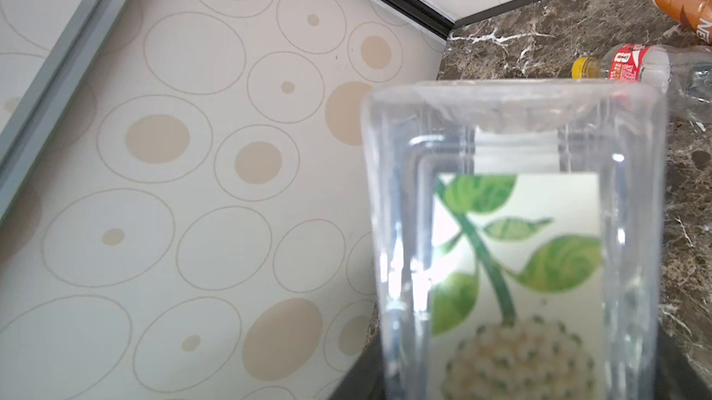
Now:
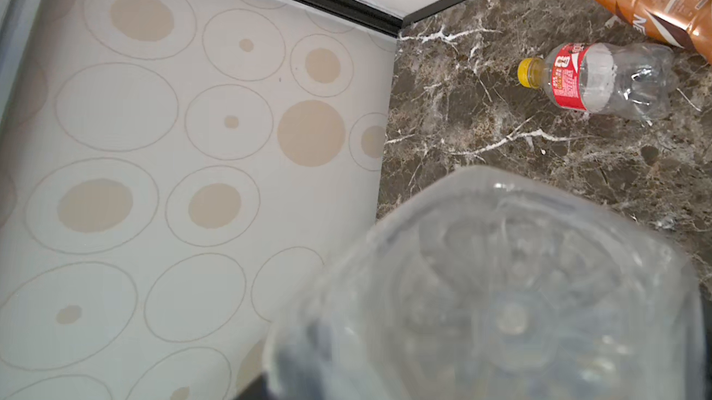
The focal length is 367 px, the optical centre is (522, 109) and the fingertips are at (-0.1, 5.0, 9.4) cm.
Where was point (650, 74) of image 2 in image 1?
out of view
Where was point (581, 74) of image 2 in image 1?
[641, 70]
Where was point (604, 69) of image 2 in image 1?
[663, 68]
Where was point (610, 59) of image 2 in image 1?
[669, 60]
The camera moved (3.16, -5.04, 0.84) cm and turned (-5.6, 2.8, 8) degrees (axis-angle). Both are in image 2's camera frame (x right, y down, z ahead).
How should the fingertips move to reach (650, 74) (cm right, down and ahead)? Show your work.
Same point in image 1: out of view, so can't triangulate
Depth by eye ≈ 29.1 cm
Right of the camera ≈ 10.1 cm
Down from the camera ≈ -2.6 cm
From the fingertips = (right, down, depth) − fingertips = (10.1, -2.6, 29.1) − (-0.1, 5.0, 9.4) = (10.2, -7.6, 19.7) cm
Between the fingers? no
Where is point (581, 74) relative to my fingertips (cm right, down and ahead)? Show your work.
Same point in image 1: (641, 70)
Lens distortion: small
Without the rotation = (641, 70) rotated by (5.6, -2.8, -8) degrees = (614, 19)
Shift in y = 19 − 74 = -55 px
Pixels from centre = 19 − 109 = -90 px
Depth = (focal length × move down − pixels from centre × move ahead) / shift = (367 × (-5.04) − (-90) × 0.84) / (-55) = (-1849.68 − (-75.6)) / (-55) = -1774.08 / (-55) = 32.3 cm
Right of the camera ≈ 5.2 cm
Down from the camera ≈ -2.9 cm
From the fingertips = (right, down, depth) − fingertips = (5.2, -2.9, 32.3) − (-0.1, 5.0, 9.4) = (5.3, -7.9, 22.9) cm
Between the fingers? no
